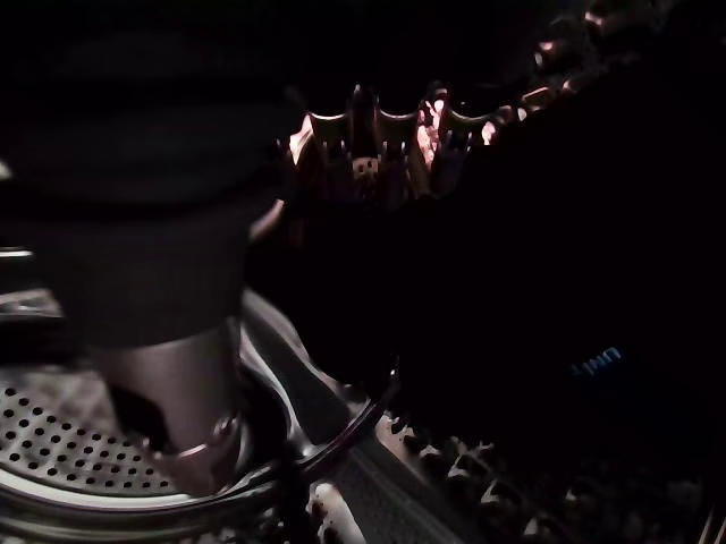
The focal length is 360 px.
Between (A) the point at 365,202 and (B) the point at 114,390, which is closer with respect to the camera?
(B) the point at 114,390

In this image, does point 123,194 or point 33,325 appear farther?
point 33,325

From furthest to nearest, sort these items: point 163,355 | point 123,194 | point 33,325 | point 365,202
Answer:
point 33,325 > point 365,202 > point 163,355 > point 123,194

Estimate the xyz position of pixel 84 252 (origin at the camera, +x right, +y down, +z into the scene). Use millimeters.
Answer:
(-45, -6, 62)

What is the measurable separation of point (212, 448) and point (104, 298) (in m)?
0.055

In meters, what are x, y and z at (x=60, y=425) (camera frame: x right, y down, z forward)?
(-0.279, 0.135, 0.352)

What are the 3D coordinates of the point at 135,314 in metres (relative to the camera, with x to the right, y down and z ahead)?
(-0.042, 0.005, 0.072)

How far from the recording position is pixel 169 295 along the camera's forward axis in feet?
0.235

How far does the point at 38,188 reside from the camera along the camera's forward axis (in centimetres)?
5.7

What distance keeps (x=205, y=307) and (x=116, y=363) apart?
0.078 ft

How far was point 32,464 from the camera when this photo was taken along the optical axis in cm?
33.4

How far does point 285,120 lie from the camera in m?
0.062

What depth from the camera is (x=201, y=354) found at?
84mm

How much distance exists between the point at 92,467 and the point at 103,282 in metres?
0.395

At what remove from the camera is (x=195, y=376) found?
3.40 inches

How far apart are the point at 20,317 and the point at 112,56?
0.960ft

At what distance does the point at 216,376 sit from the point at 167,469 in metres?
0.034

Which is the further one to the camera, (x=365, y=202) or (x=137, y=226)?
(x=365, y=202)

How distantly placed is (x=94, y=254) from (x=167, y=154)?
0.076 feet

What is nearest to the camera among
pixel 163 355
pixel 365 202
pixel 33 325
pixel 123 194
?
pixel 123 194

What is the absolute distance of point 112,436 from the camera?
369mm

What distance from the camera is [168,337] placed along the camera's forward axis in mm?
77

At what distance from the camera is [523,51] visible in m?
0.078
